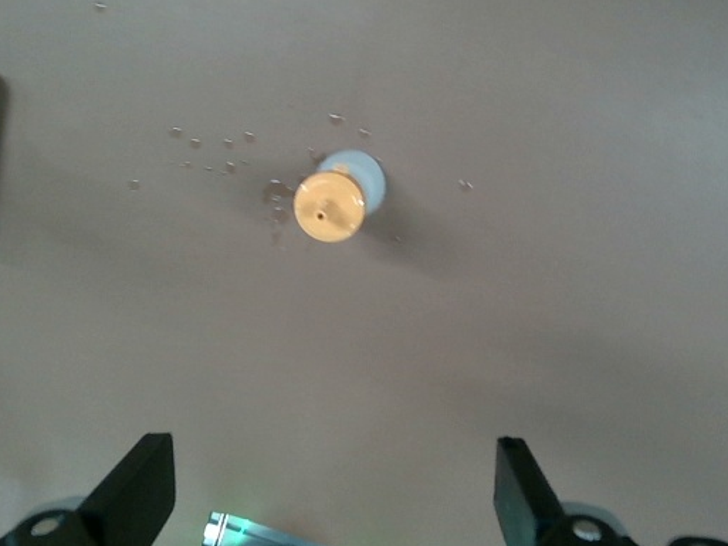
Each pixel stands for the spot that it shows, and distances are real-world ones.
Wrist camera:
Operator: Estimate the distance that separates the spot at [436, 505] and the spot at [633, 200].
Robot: 40.9 centimetres
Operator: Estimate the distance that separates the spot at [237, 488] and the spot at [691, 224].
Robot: 58.8 centimetres
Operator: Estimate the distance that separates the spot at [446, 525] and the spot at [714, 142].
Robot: 51.1 centimetres
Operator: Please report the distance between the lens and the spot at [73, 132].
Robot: 58.0 centimetres
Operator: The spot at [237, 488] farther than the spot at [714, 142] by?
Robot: 15.3 centimetres
